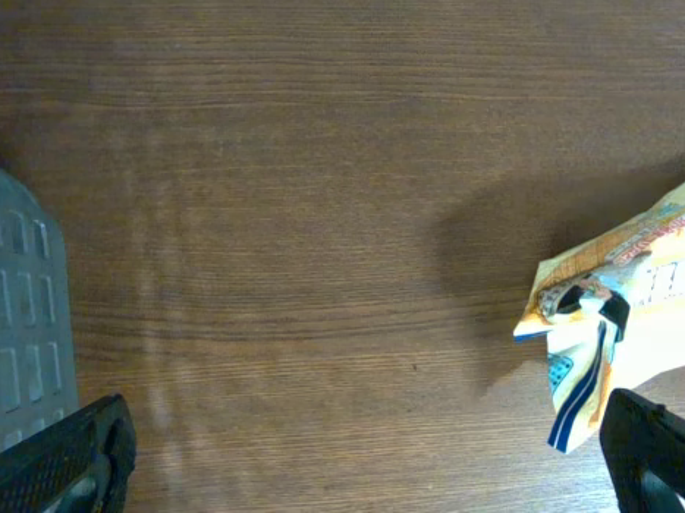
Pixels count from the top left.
How far forward must the end effector still travel before its fingertips draw even with the snack bag seen at x=660, y=298? Tell me briefly. Approximately 184 mm.
sideways move needed to align with the snack bag seen at x=660, y=298? Tell me briefly. It comes to 182 mm to the right.
